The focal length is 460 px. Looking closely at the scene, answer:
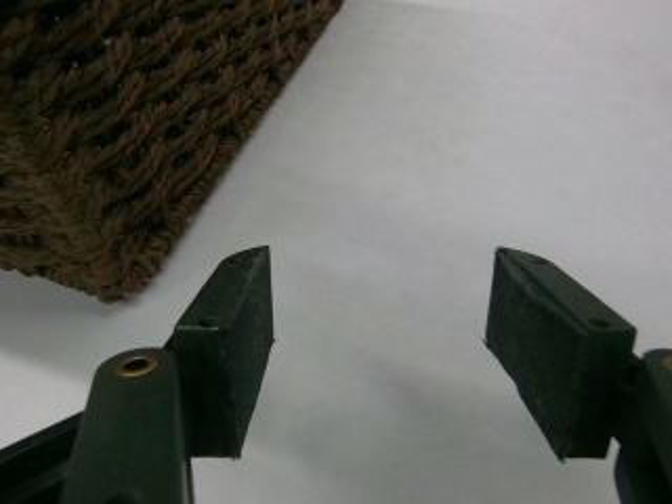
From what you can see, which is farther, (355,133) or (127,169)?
(355,133)

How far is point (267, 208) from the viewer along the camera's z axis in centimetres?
17.2

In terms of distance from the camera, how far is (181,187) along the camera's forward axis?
15.9cm

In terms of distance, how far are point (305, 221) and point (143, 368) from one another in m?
0.106

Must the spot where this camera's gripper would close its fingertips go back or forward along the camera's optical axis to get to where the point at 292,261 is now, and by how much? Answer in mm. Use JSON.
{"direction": "forward", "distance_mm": 45}

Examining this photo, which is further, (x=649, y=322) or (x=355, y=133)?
(x=355, y=133)

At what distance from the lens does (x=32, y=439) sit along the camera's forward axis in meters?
0.062

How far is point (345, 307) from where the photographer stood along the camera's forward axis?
0.476ft

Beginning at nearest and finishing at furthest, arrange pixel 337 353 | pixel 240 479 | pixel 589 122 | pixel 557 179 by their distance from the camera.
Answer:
pixel 240 479 < pixel 337 353 < pixel 557 179 < pixel 589 122

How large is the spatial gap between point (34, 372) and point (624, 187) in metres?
0.215

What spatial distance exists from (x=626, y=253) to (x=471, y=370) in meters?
0.076

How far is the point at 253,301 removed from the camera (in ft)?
0.278

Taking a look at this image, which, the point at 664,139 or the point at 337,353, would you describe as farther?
the point at 664,139

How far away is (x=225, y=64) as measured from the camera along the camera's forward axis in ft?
0.552

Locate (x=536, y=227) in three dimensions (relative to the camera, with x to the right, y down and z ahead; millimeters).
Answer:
(73, -9, 165)

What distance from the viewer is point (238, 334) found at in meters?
0.075

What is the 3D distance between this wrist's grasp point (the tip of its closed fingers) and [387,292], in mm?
37

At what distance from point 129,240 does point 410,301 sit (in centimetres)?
8.9

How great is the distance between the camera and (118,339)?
0.139m

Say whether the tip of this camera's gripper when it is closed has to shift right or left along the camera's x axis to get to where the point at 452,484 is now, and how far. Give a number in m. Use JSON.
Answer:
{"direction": "right", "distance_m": 0.018}

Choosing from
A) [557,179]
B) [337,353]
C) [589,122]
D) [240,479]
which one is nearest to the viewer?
[240,479]

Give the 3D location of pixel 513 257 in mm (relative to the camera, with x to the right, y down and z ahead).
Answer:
(36, 1, 92)

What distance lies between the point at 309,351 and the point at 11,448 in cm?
8.3

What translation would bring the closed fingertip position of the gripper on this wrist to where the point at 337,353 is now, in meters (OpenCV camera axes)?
(-0.010, 0.024, 0.023)

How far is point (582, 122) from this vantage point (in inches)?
8.02

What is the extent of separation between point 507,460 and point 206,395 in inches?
3.33

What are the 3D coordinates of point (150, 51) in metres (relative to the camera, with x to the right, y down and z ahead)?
(-0.052, -0.057, 0.129)
